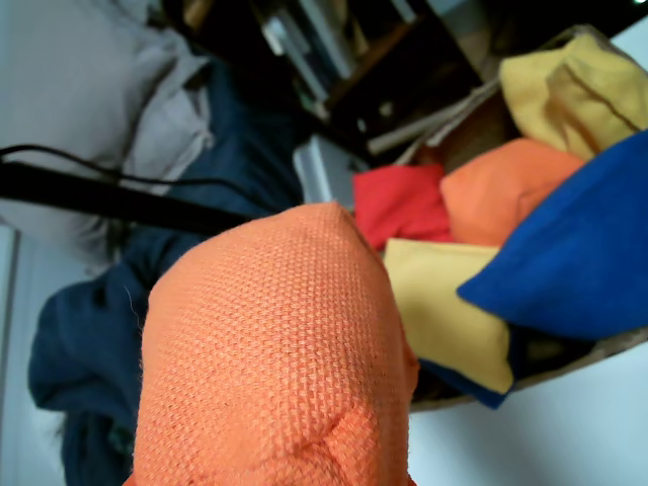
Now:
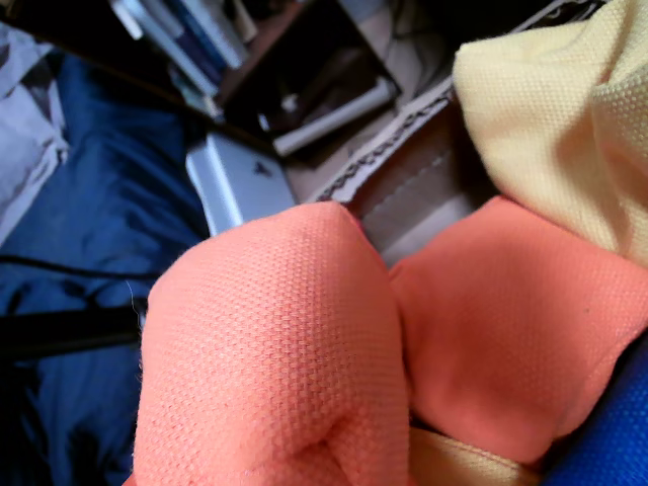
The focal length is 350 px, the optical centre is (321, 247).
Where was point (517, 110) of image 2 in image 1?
[528, 91]
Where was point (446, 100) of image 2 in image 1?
[496, 87]
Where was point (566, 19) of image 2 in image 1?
[559, 49]
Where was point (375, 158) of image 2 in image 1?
[454, 121]
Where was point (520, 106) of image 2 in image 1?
[530, 88]
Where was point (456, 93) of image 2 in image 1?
[500, 84]
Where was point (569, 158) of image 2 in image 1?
[550, 112]
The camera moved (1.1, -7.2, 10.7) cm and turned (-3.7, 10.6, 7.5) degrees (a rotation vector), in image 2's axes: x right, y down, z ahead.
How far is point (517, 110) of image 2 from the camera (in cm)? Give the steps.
In image 1: (528, 91)
Lens distortion: small
Corrected for the turn = (528, 91) rotated by (3.7, -10.6, -7.5) degrees = (432, 56)
Shift in x = 432 - 517 = -85 px
Pixels from centre = 432 - 321 = 111 px
Depth = (focal length · move right - pixels from centre · move ahead) / shift = (350 · 1.1 - 111 · 10.7) / (-85) = (385 - 1187.7) / (-85) = -802.7 / (-85) = 9.4 cm
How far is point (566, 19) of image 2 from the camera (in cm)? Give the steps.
In image 1: (559, 49)
Lens distortion: small
Corrected for the turn = (559, 49) rotated by (3.7, -10.6, -7.5) degrees = (455, 15)
Shift in x = 455 - 566 = -111 px
Pixels from centre = 455 - 321 = 134 px
Depth = (focal length · move right - pixels from centre · move ahead) / shift = (350 · 1.1 - 134 · 10.7) / (-111) = (385 - 1433.8) / (-111) = -1048.8 / (-111) = 9.4 cm
